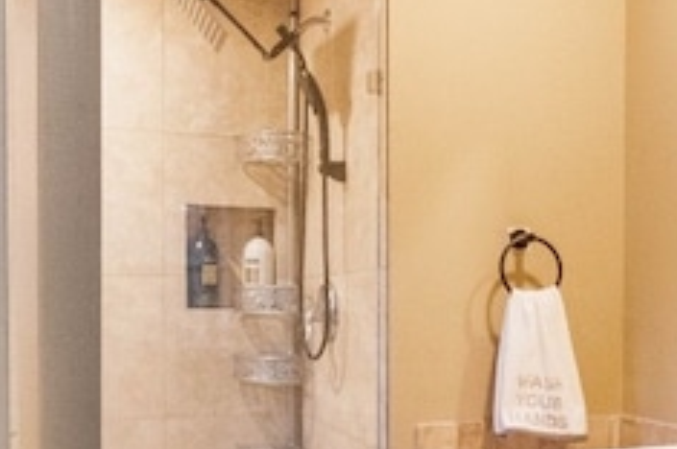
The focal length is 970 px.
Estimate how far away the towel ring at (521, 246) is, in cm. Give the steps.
Opposite edges: (497, 266), (564, 266)
Real size ≈ 16.4 cm
Size in the image = 564 - 497 = 67 px
Distance from the camera = focal length · real size / size in the image = 970 · 16.4 / 67 = 237.4 cm
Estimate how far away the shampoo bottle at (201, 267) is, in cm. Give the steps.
Opposite edges: (202, 213), (203, 309)
Real size ≈ 29.4 cm
Size in the image = √((203 - 202)² + (309 - 213)²) = 96 px
Distance from the camera = focal length · real size / size in the image = 970 · 29.4 / 96 = 297.1 cm
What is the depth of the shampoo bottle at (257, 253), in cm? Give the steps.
Opposite edges: (258, 218), (258, 288)
Real size ≈ 21.7 cm
Size in the image = 288 - 218 = 70 px
Distance from the camera = focal length · real size / size in the image = 970 · 21.7 / 70 = 300.7 cm
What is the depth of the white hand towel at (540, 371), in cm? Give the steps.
Opposite edges: (543, 286), (542, 437)
Real size ≈ 35.2 cm
Size in the image = √((543 - 542)² + (437 - 286)²) = 151 px
Distance from the camera = focal length · real size / size in the image = 970 · 35.2 / 151 = 226.1 cm
